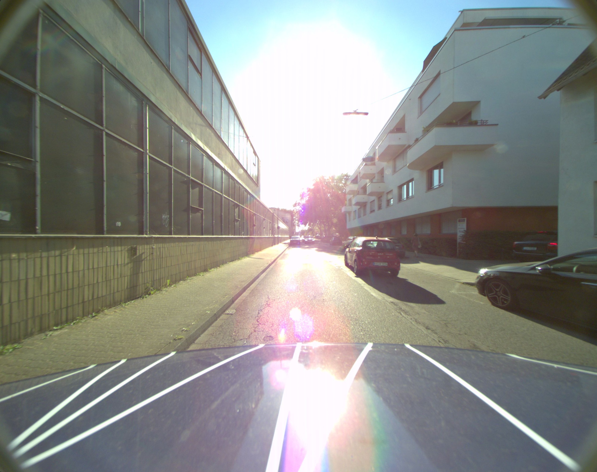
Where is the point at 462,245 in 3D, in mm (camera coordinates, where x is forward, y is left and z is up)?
(12497, -9721, -425)

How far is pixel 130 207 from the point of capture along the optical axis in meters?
4.46

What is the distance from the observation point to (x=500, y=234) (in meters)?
12.5

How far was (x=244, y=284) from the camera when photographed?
22.2 feet

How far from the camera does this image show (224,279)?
7490 mm

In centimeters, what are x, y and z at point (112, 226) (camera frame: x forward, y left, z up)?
(411, 367, 23)

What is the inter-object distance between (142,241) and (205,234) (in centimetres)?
336

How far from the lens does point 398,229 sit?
903 inches

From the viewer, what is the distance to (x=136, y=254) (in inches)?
177

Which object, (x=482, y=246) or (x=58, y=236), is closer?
(x=58, y=236)

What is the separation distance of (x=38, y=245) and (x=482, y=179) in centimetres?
1695

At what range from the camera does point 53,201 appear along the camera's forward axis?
10.1ft

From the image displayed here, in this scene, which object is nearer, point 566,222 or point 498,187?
point 566,222

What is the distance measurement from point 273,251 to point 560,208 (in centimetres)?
1814

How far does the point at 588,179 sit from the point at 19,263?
12.8m

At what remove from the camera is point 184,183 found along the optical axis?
6703 millimetres

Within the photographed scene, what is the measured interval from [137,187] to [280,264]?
27.4 ft

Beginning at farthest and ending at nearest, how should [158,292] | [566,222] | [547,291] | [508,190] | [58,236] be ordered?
[508,190], [566,222], [158,292], [547,291], [58,236]

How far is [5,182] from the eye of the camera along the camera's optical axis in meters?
2.58

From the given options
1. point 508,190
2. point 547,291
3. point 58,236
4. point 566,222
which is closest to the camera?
point 58,236

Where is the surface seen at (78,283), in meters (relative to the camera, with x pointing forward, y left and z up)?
(3.32, 3.50, -0.71)

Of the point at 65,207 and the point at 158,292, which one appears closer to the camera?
the point at 65,207

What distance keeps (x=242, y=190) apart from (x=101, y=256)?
10.2 m
